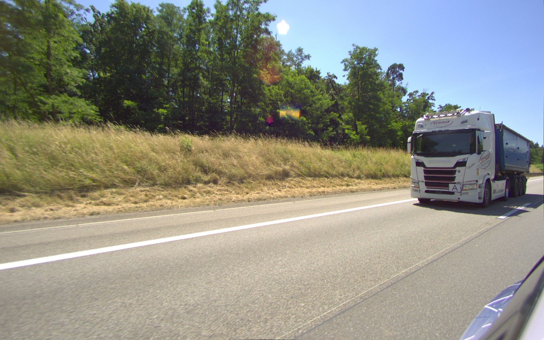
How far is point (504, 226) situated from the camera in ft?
23.2

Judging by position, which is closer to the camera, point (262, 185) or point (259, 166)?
point (262, 185)

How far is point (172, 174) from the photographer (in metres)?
12.2

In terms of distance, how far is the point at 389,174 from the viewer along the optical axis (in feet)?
78.3

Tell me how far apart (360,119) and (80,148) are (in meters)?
38.7

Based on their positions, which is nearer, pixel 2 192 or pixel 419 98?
pixel 2 192

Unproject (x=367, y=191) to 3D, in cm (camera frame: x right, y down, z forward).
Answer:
(596, 145, 1685)

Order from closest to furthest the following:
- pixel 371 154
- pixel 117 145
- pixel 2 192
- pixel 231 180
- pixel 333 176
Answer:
1. pixel 2 192
2. pixel 117 145
3. pixel 231 180
4. pixel 333 176
5. pixel 371 154

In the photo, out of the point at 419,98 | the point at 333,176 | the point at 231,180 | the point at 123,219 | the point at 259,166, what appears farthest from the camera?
the point at 419,98

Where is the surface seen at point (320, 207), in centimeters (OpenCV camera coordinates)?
(193, 146, 1036)

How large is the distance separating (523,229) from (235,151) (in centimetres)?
1234

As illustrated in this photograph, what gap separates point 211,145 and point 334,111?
25.6 metres

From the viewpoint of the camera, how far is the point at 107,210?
865 centimetres

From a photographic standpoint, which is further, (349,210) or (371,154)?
(371,154)

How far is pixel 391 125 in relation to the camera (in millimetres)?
39796

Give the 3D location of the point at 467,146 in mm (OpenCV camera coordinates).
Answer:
(7475, -728, 10571)

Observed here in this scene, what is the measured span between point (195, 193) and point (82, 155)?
4.39 meters

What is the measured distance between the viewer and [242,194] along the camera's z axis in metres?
12.6

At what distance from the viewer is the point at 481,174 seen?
34.0ft

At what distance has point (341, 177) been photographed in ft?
62.4

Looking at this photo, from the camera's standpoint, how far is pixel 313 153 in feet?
64.9

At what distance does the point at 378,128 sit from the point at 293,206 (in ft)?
95.0

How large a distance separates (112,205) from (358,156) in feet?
64.1
